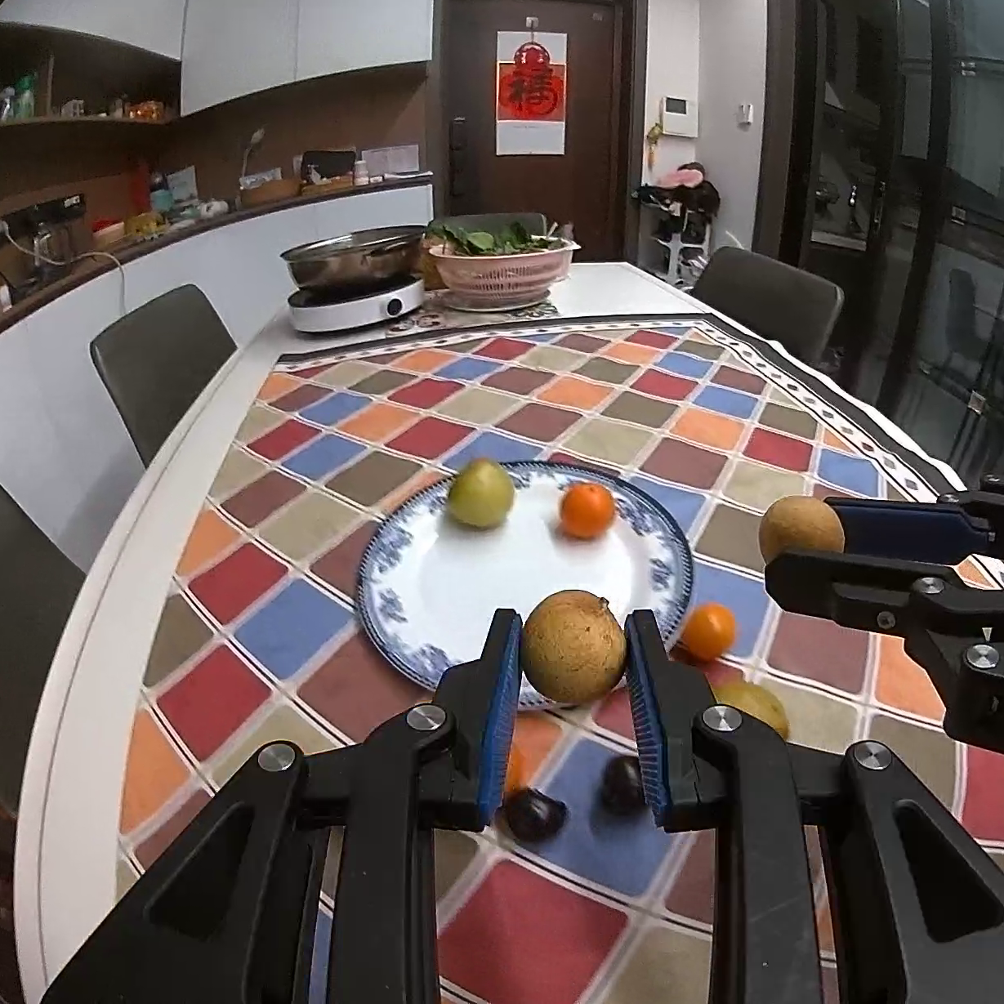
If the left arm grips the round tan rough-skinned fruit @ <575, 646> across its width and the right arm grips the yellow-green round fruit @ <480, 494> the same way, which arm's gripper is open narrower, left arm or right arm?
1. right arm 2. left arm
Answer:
2
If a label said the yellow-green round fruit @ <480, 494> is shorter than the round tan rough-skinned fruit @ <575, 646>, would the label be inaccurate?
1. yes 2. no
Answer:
1
